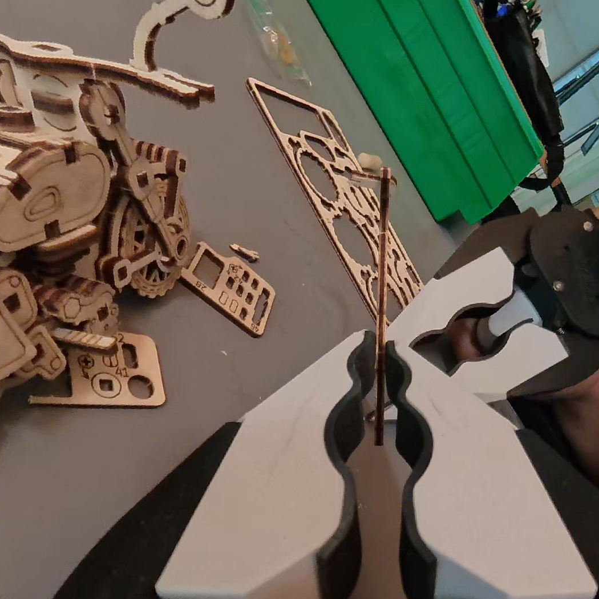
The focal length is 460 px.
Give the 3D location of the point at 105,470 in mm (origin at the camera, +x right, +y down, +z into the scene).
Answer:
(-47, 44, 120)

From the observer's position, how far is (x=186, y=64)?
0.25 metres

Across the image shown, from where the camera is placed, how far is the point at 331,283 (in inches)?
9.55

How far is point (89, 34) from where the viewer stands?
0.682 feet

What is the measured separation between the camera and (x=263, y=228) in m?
0.23

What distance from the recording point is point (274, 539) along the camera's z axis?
0.222 feet

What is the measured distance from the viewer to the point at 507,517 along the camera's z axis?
65 millimetres

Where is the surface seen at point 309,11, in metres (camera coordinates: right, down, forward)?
(0.018, -0.226, 0.431)

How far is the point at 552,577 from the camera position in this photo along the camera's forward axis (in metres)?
0.05

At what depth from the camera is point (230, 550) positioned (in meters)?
0.07

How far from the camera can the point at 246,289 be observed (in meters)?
0.19
